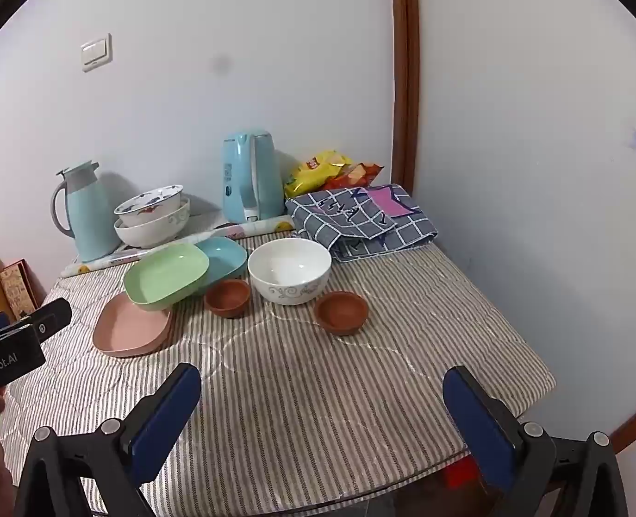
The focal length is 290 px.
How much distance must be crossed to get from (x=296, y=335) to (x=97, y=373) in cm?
30.9

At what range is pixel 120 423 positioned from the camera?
0.057 m

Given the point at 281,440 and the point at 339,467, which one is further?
the point at 281,440

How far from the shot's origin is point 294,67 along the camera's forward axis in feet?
1.994

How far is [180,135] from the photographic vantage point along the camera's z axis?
61.6 centimetres

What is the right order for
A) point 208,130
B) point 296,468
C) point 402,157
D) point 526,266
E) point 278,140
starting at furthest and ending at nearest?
point 402,157 → point 278,140 → point 208,130 → point 526,266 → point 296,468

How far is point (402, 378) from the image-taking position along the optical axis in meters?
0.308

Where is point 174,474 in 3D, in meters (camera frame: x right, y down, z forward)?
(-0.152, 0.218, 0.203)

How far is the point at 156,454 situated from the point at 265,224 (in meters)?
0.550

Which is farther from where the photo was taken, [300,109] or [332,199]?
[300,109]

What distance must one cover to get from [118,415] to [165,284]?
0.225 m

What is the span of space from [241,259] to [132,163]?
450 mm

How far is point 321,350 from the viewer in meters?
0.347

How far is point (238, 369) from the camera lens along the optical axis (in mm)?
321

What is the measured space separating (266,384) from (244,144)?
42.8 centimetres

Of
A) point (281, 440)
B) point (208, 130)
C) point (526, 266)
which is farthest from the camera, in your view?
point (208, 130)

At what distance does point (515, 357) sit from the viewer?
0.314 meters

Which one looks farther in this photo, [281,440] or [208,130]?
[208,130]

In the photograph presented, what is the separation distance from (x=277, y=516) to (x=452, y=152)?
74.6 cm

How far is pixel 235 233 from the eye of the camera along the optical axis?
57.8cm

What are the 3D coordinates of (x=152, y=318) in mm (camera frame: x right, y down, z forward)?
(-259, 88, 384)

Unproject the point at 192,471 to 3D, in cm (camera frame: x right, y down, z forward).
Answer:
(-13.1, 21.3, 20.9)

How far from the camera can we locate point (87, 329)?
37.1 centimetres
